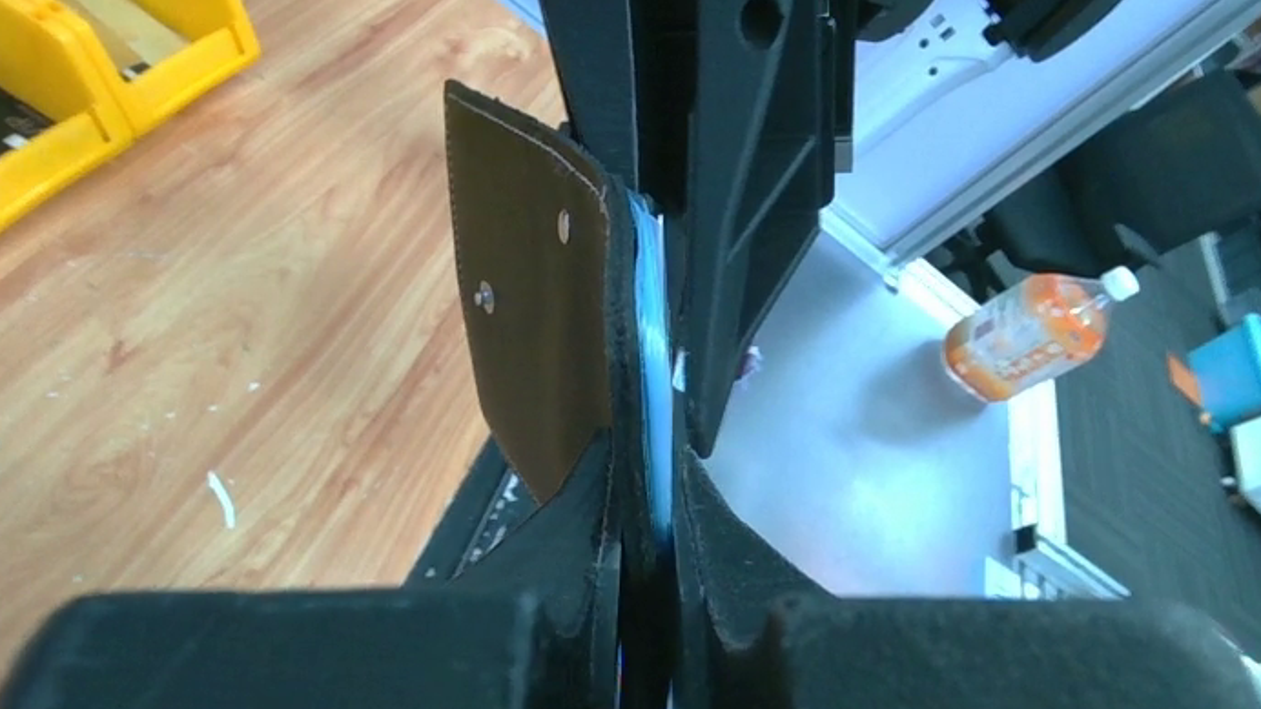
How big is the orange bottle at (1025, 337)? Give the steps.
Real span ≈ 20.6 cm
Opposite edges: (955, 380), (1132, 274)
Apparent span = √((1132 − 955)² + (380 − 274)²) = 206 px
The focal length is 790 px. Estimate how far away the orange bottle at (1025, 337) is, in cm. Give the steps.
Depth = focal length × real span / apparent span = 790 × 20.6 / 206 = 79.0 cm
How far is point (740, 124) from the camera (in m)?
0.144
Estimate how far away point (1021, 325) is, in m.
0.828
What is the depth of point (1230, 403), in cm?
353.3
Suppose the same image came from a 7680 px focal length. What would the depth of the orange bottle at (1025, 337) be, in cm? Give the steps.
Depth = focal length × real span / apparent span = 7680 × 20.6 / 206 = 768.0 cm
